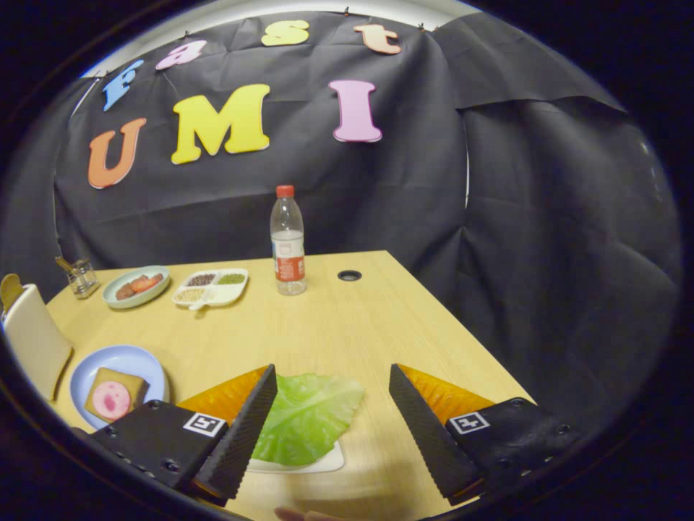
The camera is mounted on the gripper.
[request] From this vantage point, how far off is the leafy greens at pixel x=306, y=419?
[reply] roughly 18.2 cm
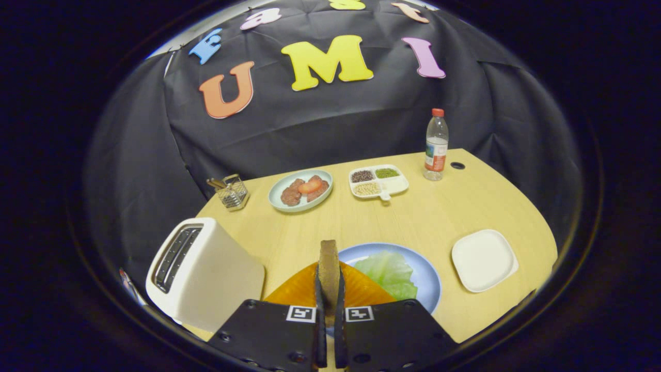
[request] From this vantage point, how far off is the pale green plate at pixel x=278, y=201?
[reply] roughly 47.0 cm
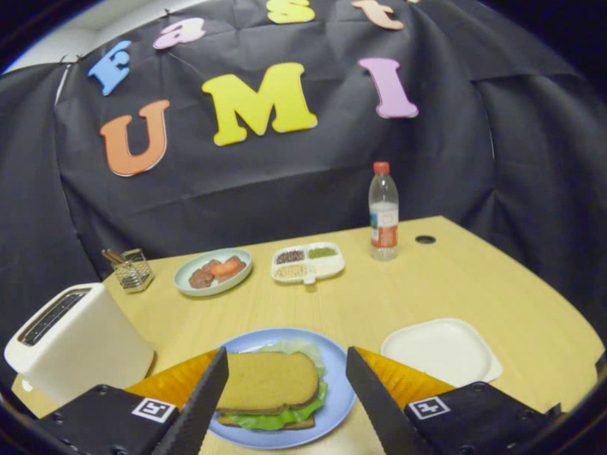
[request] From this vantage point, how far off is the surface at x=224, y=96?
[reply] roughly 69.3 cm
